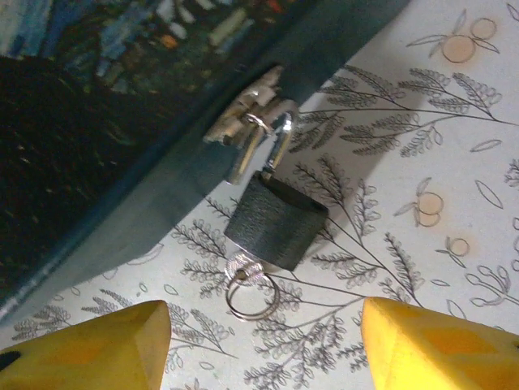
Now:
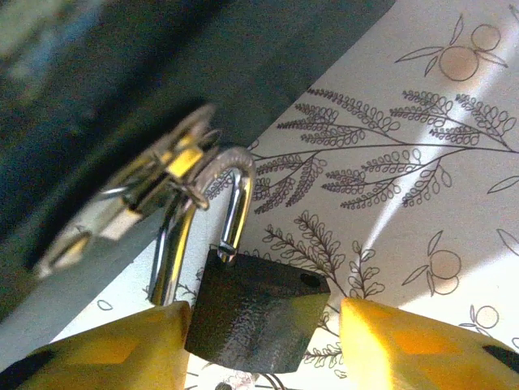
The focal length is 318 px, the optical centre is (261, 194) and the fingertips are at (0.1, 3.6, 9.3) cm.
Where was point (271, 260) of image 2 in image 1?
[297, 187]
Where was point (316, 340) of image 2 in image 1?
[324, 248]
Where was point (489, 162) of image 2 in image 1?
[475, 127]
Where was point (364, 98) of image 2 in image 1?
[379, 73]
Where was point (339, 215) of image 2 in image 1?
[351, 159]
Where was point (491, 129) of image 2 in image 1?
[480, 102]
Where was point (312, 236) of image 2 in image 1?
[329, 173]
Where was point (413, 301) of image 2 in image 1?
[402, 229]
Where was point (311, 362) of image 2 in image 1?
[319, 265]
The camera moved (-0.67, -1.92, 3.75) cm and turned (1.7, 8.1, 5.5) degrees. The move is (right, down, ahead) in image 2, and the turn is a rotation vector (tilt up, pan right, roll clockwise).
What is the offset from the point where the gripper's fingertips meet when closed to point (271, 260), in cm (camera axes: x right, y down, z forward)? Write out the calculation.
In image 1: (297, 187)
Lens distortion: small
Corrected for the turn = (297, 187) rotated by (-1.7, -8.1, -5.5) degrees = (252, 195)
Disparity in y = 195 − 260 = -65 px
Pixels from centre = 195 − 194 = 1 px
Depth = (focal length × move down − pixels from centre × move ahead) ÷ disparity = (318 × (-1.92) − 1 × 3.75) ÷ (-65) = (-610.56 − 3.75) ÷ (-65) = -614.31 ÷ (-65) = 9.5 cm
Right of the camera = (x − centre x) × depth ÷ focal length = (271 − 261) × 9.5 ÷ 318 = 0.3 cm
Down from the camera = (y − centre y) × depth ÷ focal length = (260 − 194) × 9.5 ÷ 318 = 2.0 cm
Offset = (right, down, depth) − fingertips = (0.3, 2.0, 9.5) − (0.1, 3.6, 9.3) = (0.2, -1.6, 0.2) cm
Would the fingertips close on that exact spot? maybe
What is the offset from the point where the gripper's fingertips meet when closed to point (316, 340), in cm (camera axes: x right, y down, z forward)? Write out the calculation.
In image 1: (324, 248)
Lens distortion: small
Corrected for the turn = (324, 248) rotated by (-1.7, -8.1, -5.5) degrees = (284, 253)
Disparity in y = 253 − 340 = -87 px
Pixels from centre = 253 − 194 = 59 px
Depth = (focal length × move down − pixels from centre × move ahead) ÷ disparity = (318 × (-1.92) − 59 × 3.75) ÷ (-87) = (-610.56 − 221.25) ÷ (-87) = -831.81 ÷ (-87) = 9.6 cm
Right of the camera = (x − centre x) × depth ÷ focal length = (316 − 261) × 9.6 ÷ 318 = 1.7 cm
Down from the camera = (y − centre y) × depth ÷ focal length = (340 − 194) × 9.6 ÷ 318 = 4.4 cm
Offset = (right, down, depth) − fingertips = (1.7, 4.4, 9.6) − (0.1, 3.6, 9.3) = (1.6, 0.8, 0.3) cm
Would the fingertips close on that exact spot? yes
